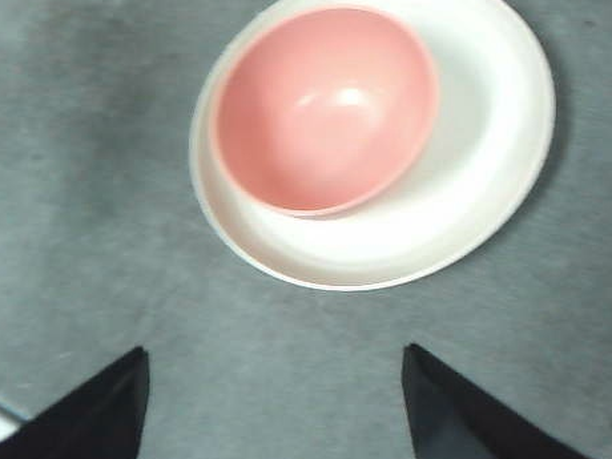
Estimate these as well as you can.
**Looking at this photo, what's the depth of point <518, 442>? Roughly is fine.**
That's 8 cm.

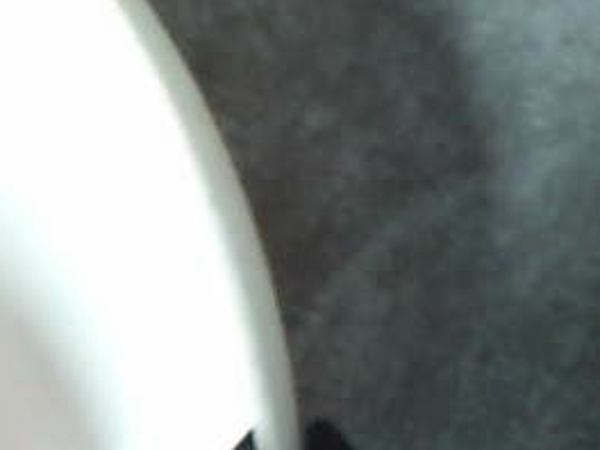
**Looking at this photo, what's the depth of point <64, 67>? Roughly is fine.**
That's 13 cm.

